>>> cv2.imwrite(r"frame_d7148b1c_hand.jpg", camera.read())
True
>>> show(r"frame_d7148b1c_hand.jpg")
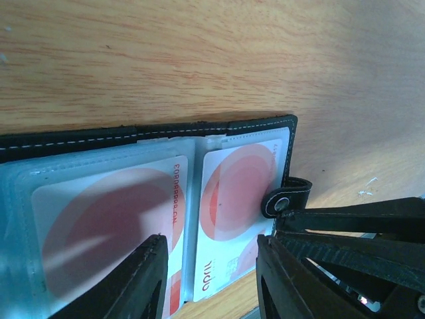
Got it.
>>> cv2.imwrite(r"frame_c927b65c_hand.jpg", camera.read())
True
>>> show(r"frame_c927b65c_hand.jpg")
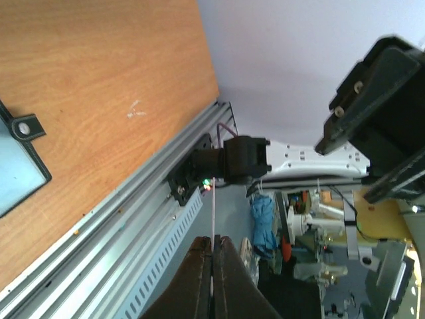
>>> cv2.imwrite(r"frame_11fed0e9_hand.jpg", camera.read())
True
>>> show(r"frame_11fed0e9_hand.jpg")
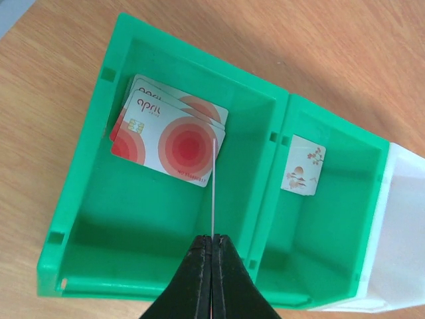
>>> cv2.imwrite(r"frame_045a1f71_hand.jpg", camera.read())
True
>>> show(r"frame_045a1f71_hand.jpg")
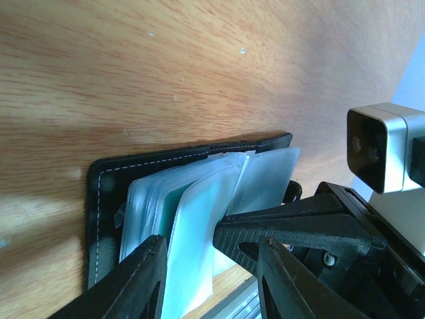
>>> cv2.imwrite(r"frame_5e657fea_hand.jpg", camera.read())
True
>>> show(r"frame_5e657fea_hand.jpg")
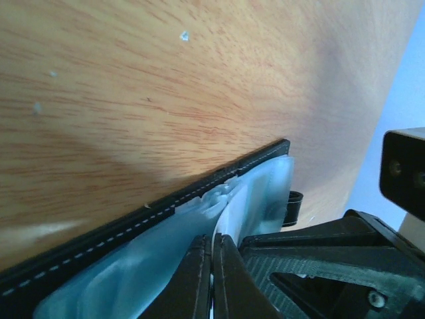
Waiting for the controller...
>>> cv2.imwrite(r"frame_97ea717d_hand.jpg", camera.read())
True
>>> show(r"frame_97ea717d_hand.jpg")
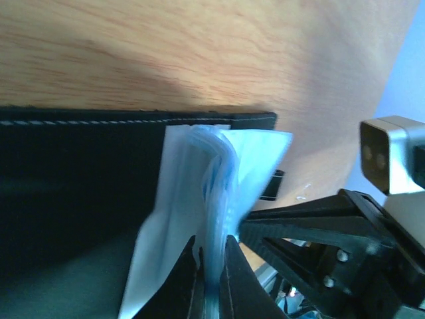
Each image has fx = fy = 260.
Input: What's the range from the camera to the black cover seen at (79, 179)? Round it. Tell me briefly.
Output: It's 8 cm away.
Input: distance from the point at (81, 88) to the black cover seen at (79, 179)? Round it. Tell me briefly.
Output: Roughly 3 cm in a straight line.
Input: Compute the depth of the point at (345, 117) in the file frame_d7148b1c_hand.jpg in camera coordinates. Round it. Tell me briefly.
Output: Maybe 20 cm.
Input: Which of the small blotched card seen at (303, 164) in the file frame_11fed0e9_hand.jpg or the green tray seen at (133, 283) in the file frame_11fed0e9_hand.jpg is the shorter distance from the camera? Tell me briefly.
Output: The green tray, I think.
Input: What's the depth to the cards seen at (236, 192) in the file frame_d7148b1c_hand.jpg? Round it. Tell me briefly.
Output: Depth: 13 cm.
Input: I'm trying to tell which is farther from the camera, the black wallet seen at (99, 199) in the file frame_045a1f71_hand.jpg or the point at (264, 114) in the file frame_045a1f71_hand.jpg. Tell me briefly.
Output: My answer is the point at (264, 114) in the file frame_045a1f71_hand.jpg.
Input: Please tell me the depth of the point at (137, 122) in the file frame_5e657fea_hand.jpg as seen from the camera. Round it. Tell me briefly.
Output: The point at (137, 122) in the file frame_5e657fea_hand.jpg sits about 7 cm away.
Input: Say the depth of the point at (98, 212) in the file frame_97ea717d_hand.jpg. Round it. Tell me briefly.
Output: Roughly 9 cm from the viewpoint.
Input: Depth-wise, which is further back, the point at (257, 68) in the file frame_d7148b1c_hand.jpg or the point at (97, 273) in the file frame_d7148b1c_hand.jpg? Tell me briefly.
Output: The point at (257, 68) in the file frame_d7148b1c_hand.jpg is deeper.
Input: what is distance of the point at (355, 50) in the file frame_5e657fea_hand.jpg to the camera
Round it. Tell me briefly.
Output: I'd estimate 23 cm.
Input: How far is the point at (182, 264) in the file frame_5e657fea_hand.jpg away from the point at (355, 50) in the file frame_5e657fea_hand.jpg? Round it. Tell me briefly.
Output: Best guess: 25 cm.
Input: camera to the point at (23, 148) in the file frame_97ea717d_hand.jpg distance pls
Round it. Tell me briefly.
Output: It's about 7 cm away.
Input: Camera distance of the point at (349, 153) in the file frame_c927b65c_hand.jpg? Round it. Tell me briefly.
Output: Roughly 47 cm from the viewpoint.
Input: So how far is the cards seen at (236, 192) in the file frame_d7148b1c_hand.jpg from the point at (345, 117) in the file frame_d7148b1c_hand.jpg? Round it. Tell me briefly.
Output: roughly 12 cm
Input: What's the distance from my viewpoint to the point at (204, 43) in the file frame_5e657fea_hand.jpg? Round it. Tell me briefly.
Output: Estimated at 8 cm.
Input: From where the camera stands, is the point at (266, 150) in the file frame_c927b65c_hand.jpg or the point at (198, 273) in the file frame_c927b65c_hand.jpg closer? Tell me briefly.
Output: It's the point at (198, 273) in the file frame_c927b65c_hand.jpg.
